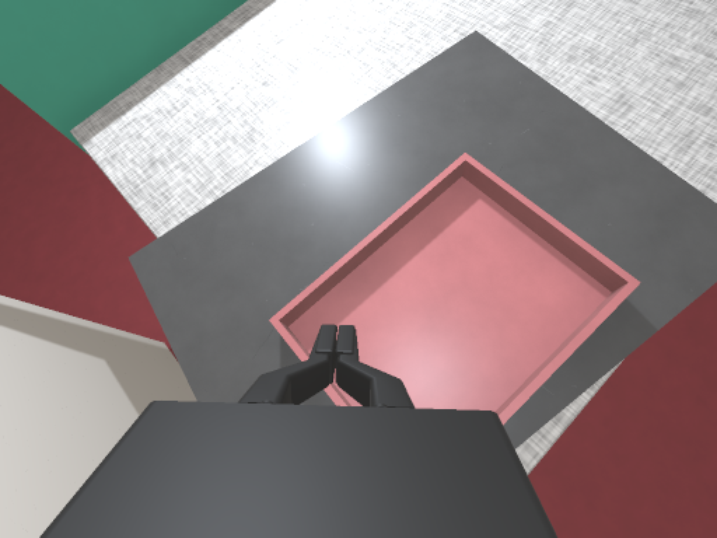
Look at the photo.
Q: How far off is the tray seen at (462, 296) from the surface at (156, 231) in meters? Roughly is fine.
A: 0.41 meters
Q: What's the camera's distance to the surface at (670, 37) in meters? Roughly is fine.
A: 0.51 meters
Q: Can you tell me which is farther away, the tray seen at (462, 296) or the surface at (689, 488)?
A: The surface at (689, 488)
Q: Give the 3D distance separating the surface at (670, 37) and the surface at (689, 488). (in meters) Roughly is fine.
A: 0.98 meters
